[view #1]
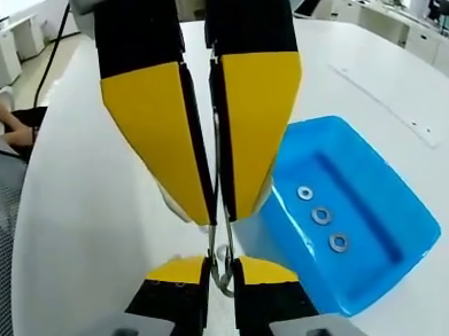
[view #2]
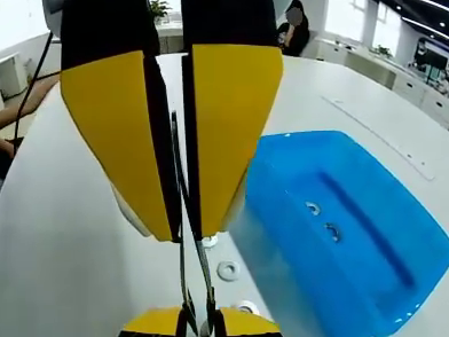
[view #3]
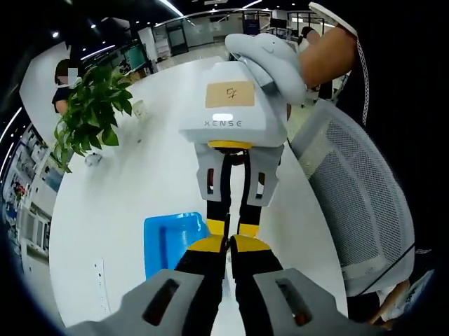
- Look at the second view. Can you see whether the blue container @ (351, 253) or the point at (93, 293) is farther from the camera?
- The blue container @ (351, 253)
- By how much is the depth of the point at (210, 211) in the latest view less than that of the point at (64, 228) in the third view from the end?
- 1.6 inches
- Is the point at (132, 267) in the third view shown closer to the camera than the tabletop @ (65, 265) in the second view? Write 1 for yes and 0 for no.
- 0
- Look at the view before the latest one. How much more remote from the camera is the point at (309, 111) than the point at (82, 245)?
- About 9.9 inches
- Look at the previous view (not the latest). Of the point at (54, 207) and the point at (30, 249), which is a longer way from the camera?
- The point at (54, 207)
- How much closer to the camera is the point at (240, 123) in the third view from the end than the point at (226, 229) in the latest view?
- 3.6 inches
